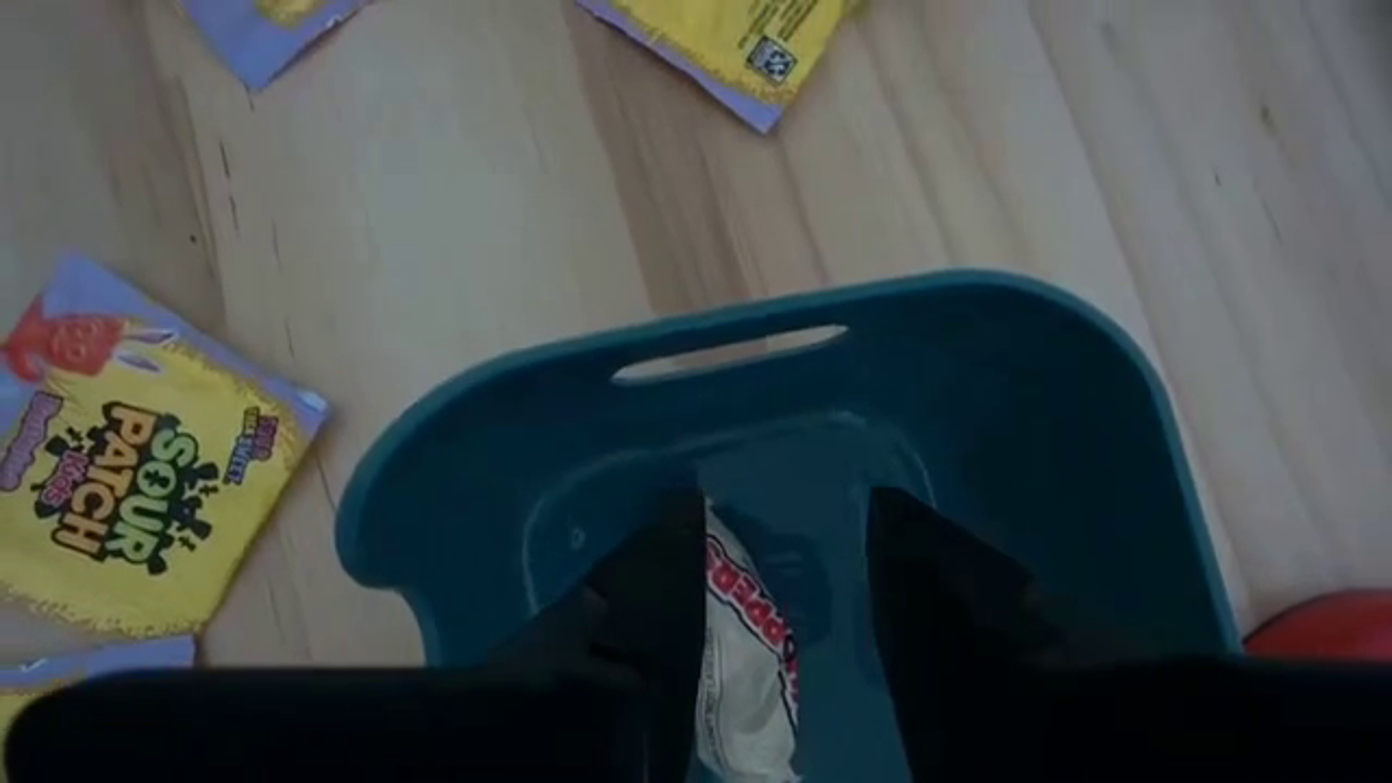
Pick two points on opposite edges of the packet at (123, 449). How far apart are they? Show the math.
Real size ≈ 7.7 cm
Opposite edges: (31, 609), (193, 329)
Size in the image = √((193 - 31)² + (609 - 329)²) = 323 px
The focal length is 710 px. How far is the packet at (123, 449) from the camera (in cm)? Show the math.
Depth = focal length × real size / size in the image = 710 × 7.7 / 323 = 16.9 cm
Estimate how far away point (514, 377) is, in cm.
11.7
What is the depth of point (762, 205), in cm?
20.7
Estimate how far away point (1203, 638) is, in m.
0.124
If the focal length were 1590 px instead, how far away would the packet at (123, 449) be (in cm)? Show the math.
Depth = focal length × real size / size in the image = 1590 × 7.7 / 323 = 37.9 cm
